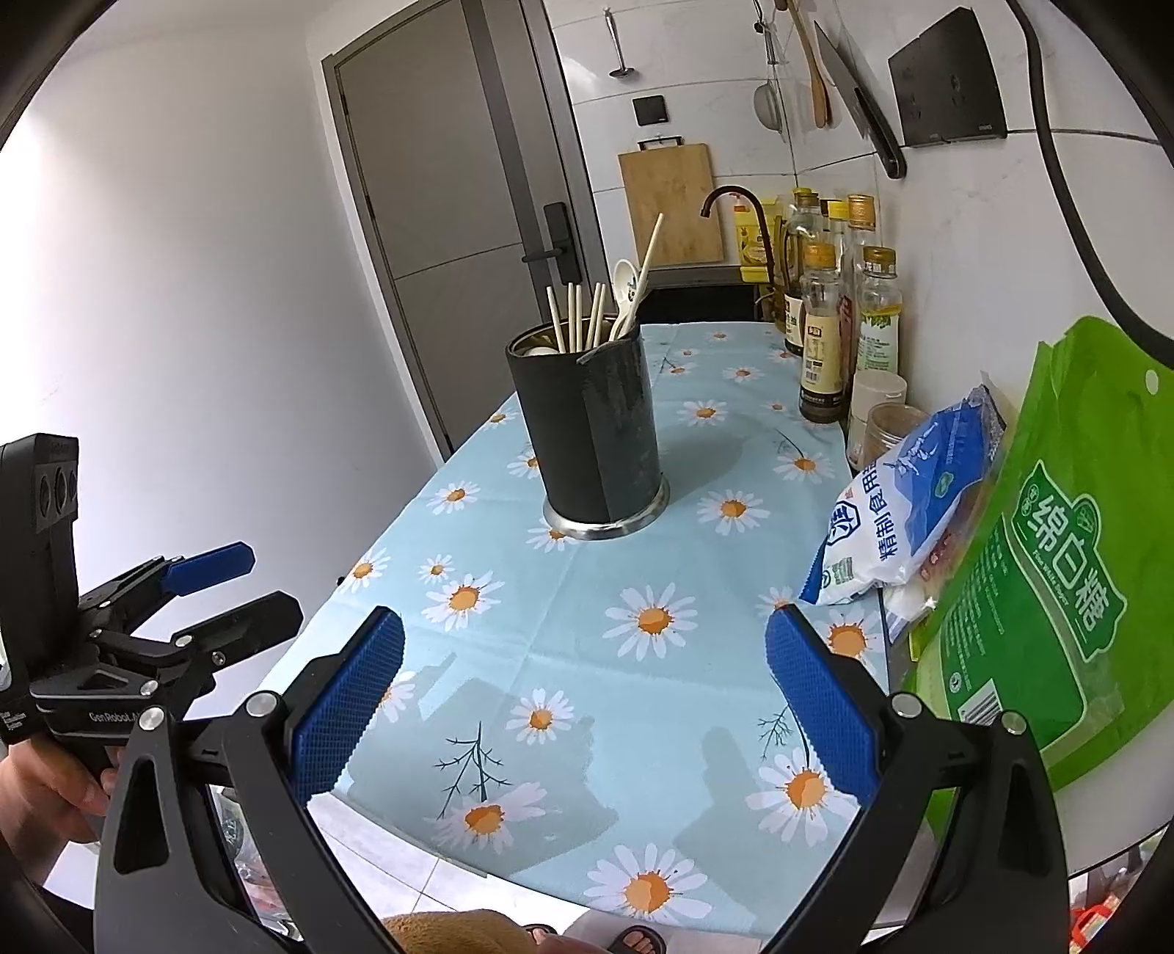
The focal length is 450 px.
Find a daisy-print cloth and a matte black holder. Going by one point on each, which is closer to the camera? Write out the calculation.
Daisy-print cloth: pixel (585, 730), depth ≈ 24.0 cm
Matte black holder: pixel (585, 405), depth ≈ 31.8 cm
Depths: 24.0 < 31.8
Answer: daisy-print cloth
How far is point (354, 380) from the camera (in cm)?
155.9
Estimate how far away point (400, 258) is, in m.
1.464
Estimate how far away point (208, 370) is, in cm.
98.6
